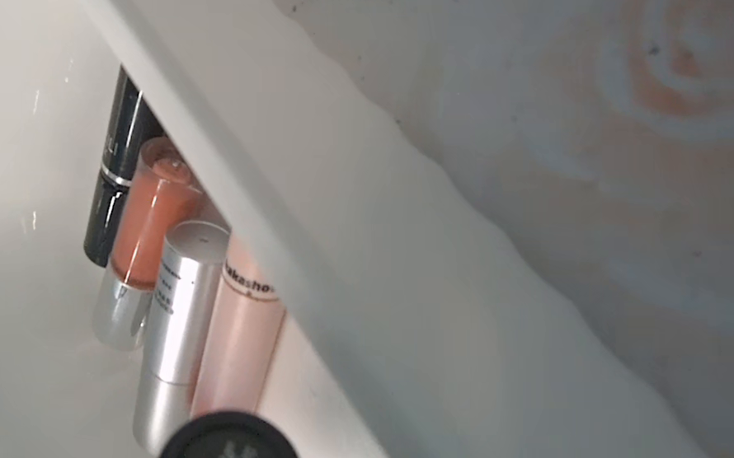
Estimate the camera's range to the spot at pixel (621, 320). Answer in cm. approximately 11.1cm
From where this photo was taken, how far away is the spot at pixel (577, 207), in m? approximately 0.111m
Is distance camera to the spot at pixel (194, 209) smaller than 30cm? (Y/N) Y
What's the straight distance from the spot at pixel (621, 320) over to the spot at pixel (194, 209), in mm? approximately 104mm
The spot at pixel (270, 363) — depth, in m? approximately 0.167m
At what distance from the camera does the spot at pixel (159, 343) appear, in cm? approximately 15.5cm
